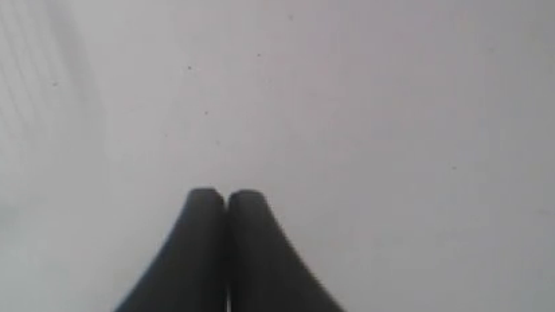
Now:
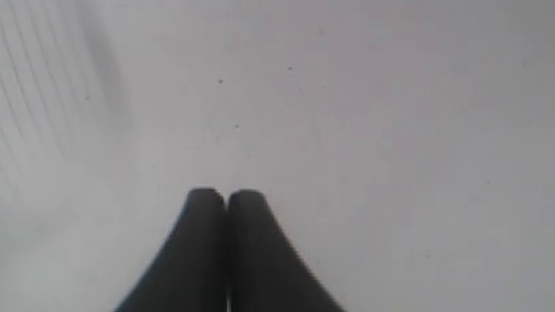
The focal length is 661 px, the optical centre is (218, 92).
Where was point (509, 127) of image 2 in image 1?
[475, 113]
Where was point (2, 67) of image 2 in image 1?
out of view
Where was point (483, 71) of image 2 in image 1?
[449, 58]
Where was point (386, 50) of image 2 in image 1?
[354, 37]
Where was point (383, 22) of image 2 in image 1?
[351, 8]
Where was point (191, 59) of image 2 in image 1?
[160, 46]
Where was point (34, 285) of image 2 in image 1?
[1, 275]
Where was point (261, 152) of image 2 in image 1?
[230, 139]
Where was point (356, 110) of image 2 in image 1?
[325, 97]
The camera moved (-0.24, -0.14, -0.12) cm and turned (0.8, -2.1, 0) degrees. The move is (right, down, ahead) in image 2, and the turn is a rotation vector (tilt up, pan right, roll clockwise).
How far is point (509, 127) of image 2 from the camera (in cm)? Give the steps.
Same point in image 1: (475, 113)
Lens distortion: small
Without the rotation = (475, 113) rotated by (-0.8, 2.1, 0) degrees = (503, 123)
Shift in x = 503 - 509 = -6 px, too small to triangulate
Estimated depth ≈ 24.1 cm
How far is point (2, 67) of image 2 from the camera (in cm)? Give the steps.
Same point in image 1: out of view, so can't triangulate
Estimated depth ≈ 26.2 cm
